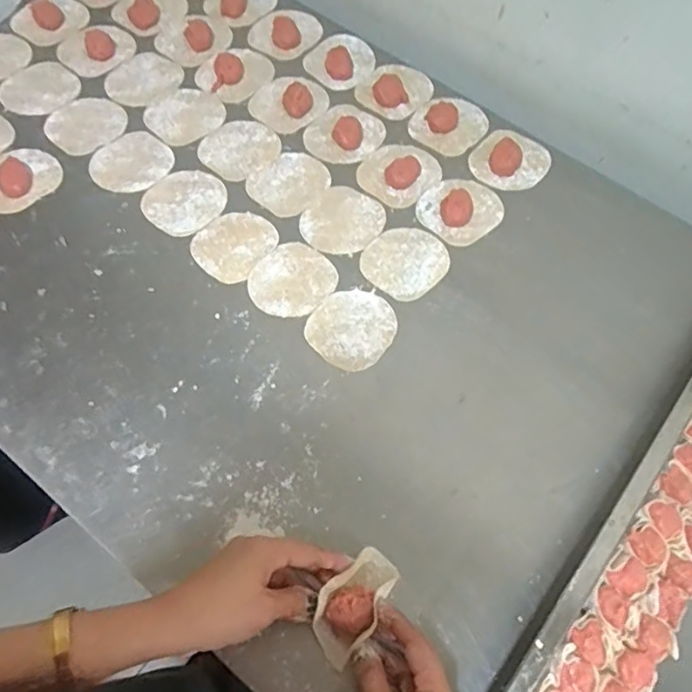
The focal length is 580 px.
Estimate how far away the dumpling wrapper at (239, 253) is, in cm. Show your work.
Endpoints: (259, 215), (207, 274)
True size ≈ 8.0 cm
Size in the image = √((259 - 207)² + (274 - 215)²) = 79 px
Distance from the camera = focal length × true size / size in the image = 580 × 8.0 / 79 = 58.7 cm
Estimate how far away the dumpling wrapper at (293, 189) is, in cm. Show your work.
Endpoints: (262, 207), (314, 158)
True size ≈ 7.8 cm
Size in the image = √((314 - 262)² + (207 - 158)²) = 71 px
Distance from the camera = focal length × true size / size in the image = 580 × 7.8 / 71 = 63.7 cm
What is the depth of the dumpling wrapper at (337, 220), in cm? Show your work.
Endpoints: (299, 220), (386, 220)
True size ≈ 9.1 cm
Size in the image = 386 - 299 = 87 px
Distance from the camera = focal length × true size / size in the image = 580 × 9.1 / 87 = 60.7 cm
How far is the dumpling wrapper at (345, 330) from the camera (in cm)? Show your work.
Endpoints: (383, 298), (323, 359)
True size ≈ 8.2 cm
Size in the image = √((383 - 323)² + (359 - 298)²) = 86 px
Distance from the camera = focal length × true size / size in the image = 580 × 8.2 / 86 = 55.3 cm
